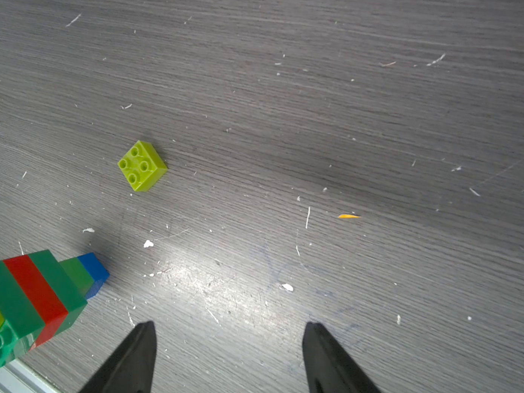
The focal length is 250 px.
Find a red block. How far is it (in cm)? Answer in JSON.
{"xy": [35, 286], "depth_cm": 20.2}
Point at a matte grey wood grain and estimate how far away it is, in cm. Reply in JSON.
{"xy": [226, 63], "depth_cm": 22.9}
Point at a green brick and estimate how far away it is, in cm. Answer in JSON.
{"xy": [55, 275], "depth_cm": 21.9}
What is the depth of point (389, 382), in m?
0.188
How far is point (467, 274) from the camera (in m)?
0.173
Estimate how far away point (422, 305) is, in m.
0.182
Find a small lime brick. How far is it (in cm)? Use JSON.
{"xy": [143, 167], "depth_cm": 23.3}
